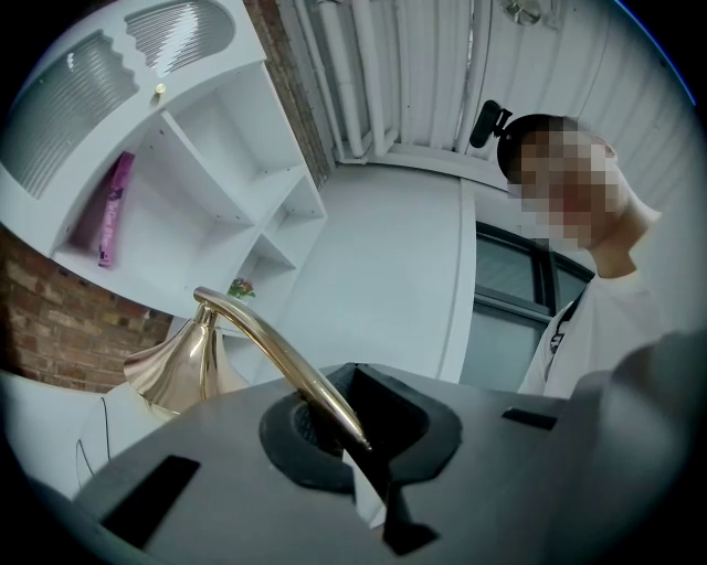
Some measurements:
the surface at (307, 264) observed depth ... 96.2 cm
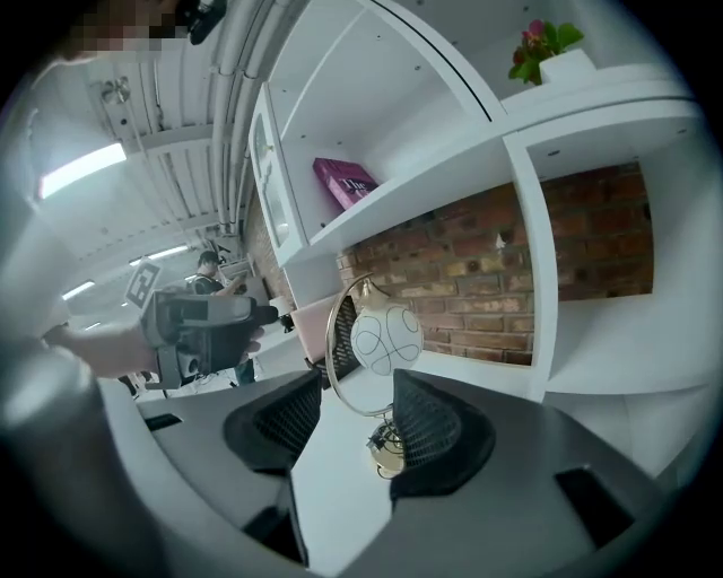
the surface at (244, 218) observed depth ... 270.5 cm
